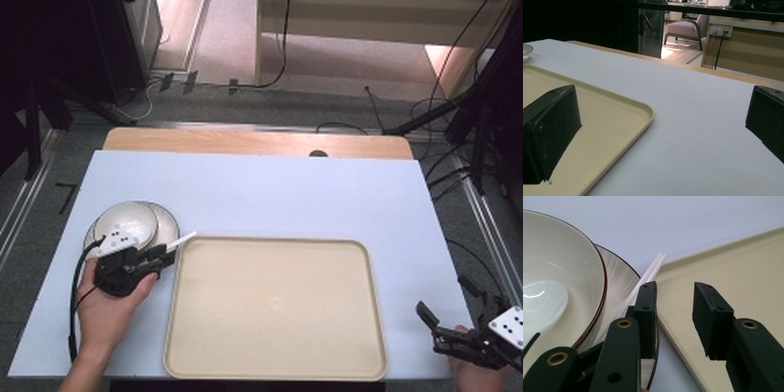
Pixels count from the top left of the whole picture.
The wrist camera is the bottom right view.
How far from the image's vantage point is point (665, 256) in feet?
0.719

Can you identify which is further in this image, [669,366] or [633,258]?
[633,258]

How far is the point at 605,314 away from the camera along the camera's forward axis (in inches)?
6.11

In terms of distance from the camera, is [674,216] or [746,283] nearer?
[746,283]

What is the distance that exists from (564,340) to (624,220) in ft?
0.605

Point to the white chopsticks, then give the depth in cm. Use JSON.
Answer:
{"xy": [648, 275], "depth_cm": 18.4}

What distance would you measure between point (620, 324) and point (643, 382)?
0.166ft

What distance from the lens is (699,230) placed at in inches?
10.69

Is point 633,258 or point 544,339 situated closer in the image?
point 544,339

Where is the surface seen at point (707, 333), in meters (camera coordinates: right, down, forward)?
(0.024, 0.018, 0.079)

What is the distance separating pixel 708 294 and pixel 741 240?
20.9 centimetres

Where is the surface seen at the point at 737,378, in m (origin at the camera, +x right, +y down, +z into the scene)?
(0.032, 0.032, 0.066)

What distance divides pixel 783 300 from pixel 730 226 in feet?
0.494

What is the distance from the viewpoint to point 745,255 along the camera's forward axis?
0.249 meters

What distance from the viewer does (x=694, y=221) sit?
0.939 feet

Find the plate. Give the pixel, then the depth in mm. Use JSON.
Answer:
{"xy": [619, 280], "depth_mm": 161}

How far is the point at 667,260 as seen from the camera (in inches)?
8.61

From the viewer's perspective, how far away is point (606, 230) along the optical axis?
0.767ft

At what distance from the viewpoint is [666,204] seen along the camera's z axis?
0.985 ft
